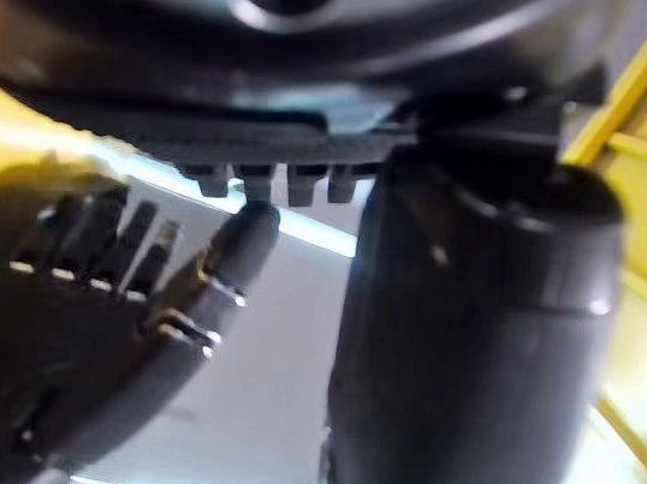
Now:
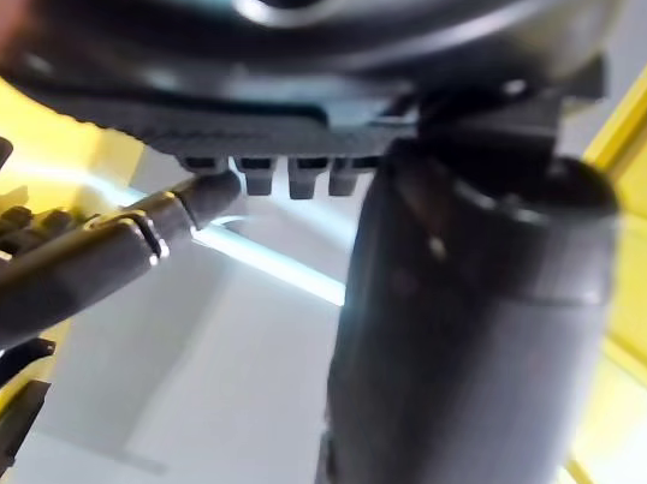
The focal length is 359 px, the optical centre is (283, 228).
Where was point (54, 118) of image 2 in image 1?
hidden
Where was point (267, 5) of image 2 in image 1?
moved
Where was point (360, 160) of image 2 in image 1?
on the gripper
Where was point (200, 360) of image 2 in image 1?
hidden
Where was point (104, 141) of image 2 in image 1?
hidden
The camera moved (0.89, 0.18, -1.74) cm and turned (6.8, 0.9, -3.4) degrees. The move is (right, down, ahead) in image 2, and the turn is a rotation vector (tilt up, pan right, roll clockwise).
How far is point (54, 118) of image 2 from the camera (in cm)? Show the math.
Same point in image 1: hidden, so can't triangulate
Depth ≈ 27.9 cm
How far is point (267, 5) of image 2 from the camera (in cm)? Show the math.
Same point in image 1: it moved, so can't triangulate
Depth ≈ 4.7 cm
